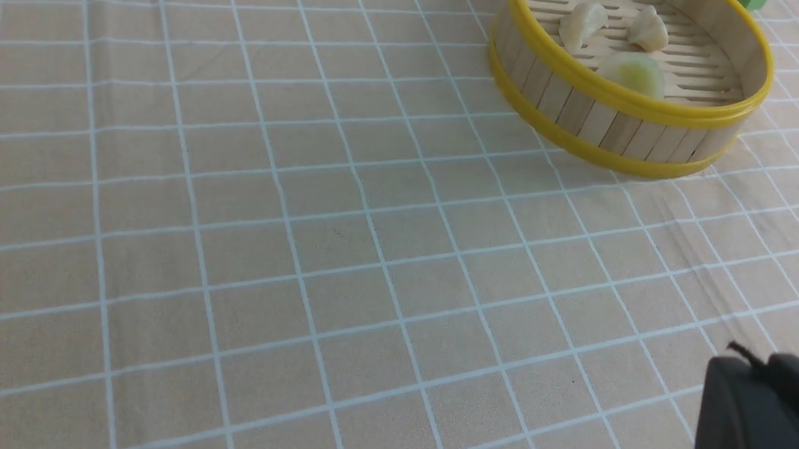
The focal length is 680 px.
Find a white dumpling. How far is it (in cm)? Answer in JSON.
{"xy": [646, 31], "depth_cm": 57.3}
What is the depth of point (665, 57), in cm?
57.9
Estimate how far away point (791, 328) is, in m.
0.493
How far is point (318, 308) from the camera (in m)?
0.385
